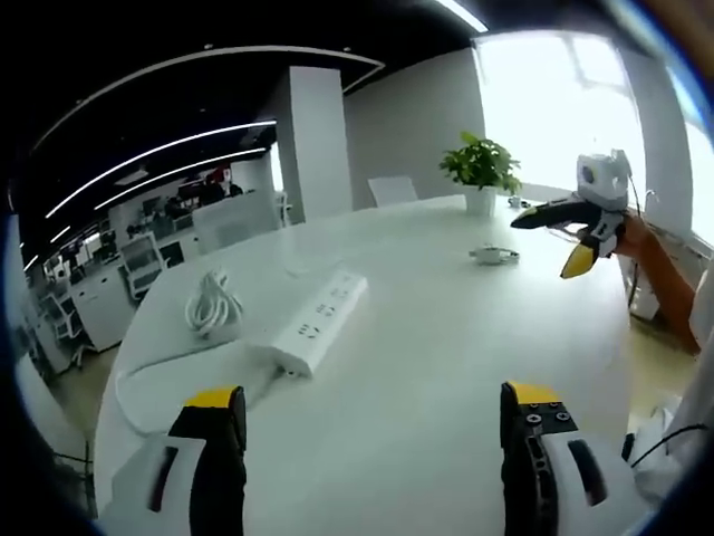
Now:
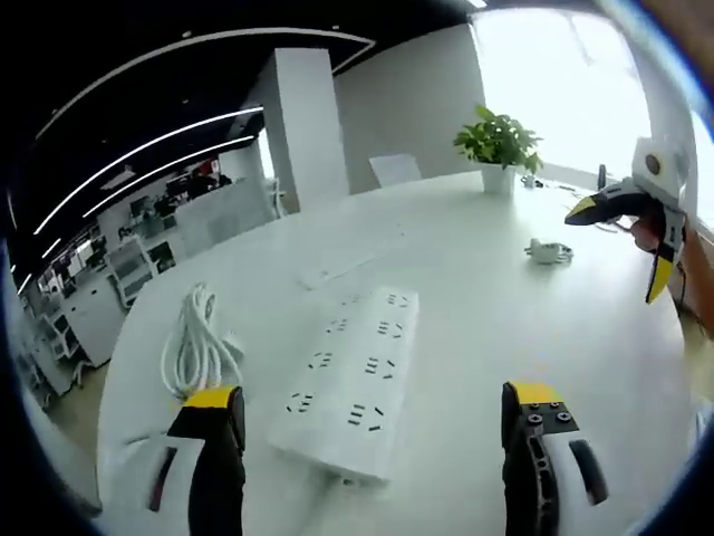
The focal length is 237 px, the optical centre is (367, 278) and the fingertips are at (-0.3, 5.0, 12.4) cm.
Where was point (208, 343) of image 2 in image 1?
[221, 298]
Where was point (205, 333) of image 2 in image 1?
[220, 291]
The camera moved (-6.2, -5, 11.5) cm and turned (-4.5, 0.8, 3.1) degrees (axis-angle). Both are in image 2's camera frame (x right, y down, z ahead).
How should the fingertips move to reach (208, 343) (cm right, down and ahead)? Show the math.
Same point in image 1: (221, 298)
Lens distortion: too large to triangulate
Depth by eye: about 20.5 cm
Right of the camera: about -17.2 cm
Down from the camera: about 6.9 cm
From the fingertips = (right, down, depth) - fingertips = (-17.2, 6.9, 20.5) - (-0.3, 5.0, 12.4) = (-16.9, 1.9, 8.1) cm
Between the fingers? no
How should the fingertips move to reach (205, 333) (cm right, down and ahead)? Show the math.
Same point in image 1: (220, 291)
Lens distortion: too large to triangulate
Depth by eye: about 21.3 cm
Right of the camera: about -18.0 cm
Down from the camera: about 6.1 cm
From the fingertips = (right, down, depth) - fingertips = (-18.0, 6.1, 21.3) - (-0.3, 5.0, 12.4) = (-17.7, 1.1, 8.9) cm
Between the fingers? no
